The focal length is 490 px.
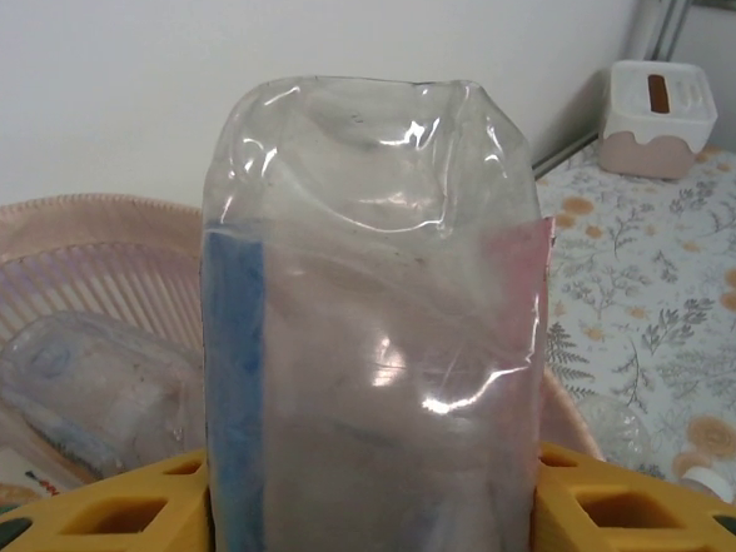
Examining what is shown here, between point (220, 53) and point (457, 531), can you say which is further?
point (220, 53)

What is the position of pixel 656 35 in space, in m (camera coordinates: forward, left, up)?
(0.764, -0.443, 0.369)

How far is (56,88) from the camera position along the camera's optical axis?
310 millimetres

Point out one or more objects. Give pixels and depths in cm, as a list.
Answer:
- tall beige ribbed bin [75, 232]: 19.8 cm

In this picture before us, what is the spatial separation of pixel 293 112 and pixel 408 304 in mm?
41

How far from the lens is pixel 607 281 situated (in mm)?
552

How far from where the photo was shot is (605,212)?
2.093 ft

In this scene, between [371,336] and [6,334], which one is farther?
[6,334]

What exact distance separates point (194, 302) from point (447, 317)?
0.530ft

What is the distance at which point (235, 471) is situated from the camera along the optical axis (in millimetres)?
63

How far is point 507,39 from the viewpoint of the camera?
590mm

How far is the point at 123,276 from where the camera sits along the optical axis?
20.9 cm

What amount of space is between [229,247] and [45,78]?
12.67 inches

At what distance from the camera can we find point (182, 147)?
0.39 m

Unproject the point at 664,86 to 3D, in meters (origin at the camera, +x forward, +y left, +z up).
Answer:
(0.701, -0.417, 0.267)

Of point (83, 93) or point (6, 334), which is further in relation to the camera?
point (83, 93)

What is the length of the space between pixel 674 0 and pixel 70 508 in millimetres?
930

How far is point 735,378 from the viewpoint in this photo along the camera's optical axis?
0.46 meters
